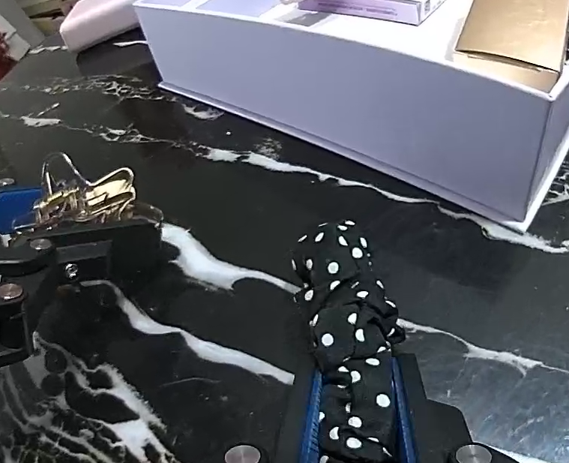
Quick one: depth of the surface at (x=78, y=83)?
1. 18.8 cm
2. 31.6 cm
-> 2
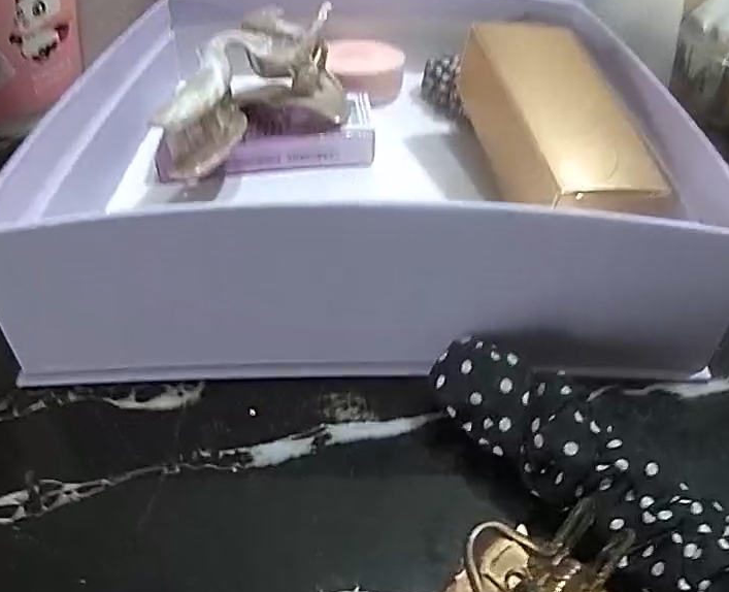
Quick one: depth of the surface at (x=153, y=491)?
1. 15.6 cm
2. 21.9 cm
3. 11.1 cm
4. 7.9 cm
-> 1
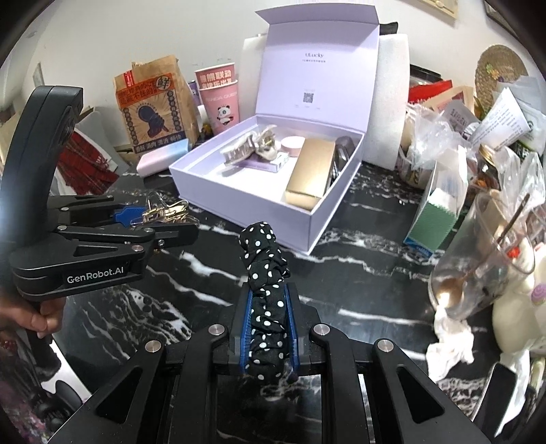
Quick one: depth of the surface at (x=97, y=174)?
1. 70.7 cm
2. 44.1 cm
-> 1
